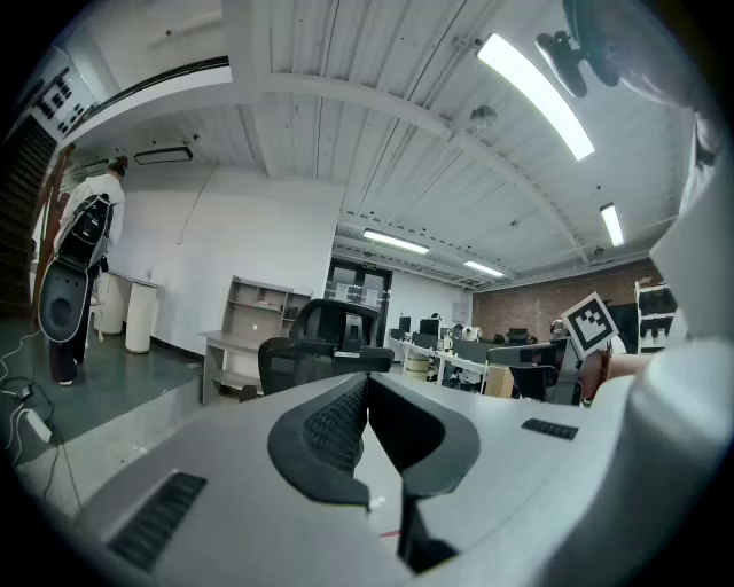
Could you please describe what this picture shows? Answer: A fisheye view past dark gripper jaws shows a white-ceilinged workspace with desks, office chairs, a black-and-white square marker on the right, and a person standing on the left with a large dark object on their back.
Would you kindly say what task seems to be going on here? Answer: No clear task can be made out; the gripper's jaws don't appear to be holding anything, and a person is standing off to the left.
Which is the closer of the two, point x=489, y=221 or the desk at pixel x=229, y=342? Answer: desk at pixel x=229, y=342
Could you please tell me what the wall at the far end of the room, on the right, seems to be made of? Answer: Reddish-brown brick
